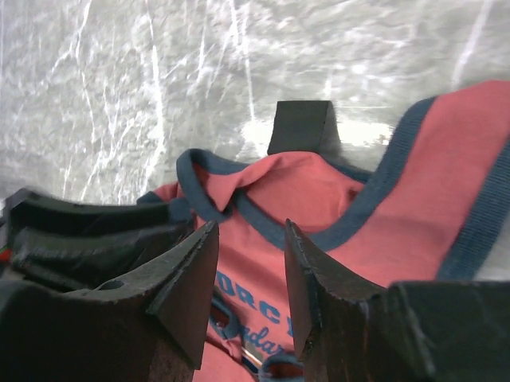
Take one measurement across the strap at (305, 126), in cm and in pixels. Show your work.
Actual size ≈ 4.4 cm
Opposite edges: (274, 127), (336, 126)
Size in pixels = √((336 − 274)² + (127 − 126)²) = 62 px
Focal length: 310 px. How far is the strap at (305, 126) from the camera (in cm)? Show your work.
Distance from the camera = focal length × actual size / size in pixels = 310 × 4.4 / 62 = 22.0 cm
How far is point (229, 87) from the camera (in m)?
0.260
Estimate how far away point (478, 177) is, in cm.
15.1
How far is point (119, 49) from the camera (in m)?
0.330
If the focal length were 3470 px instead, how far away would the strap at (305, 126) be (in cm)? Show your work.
Distance from the camera = focal length × actual size / size in pixels = 3470 × 4.4 / 62 = 246.3 cm
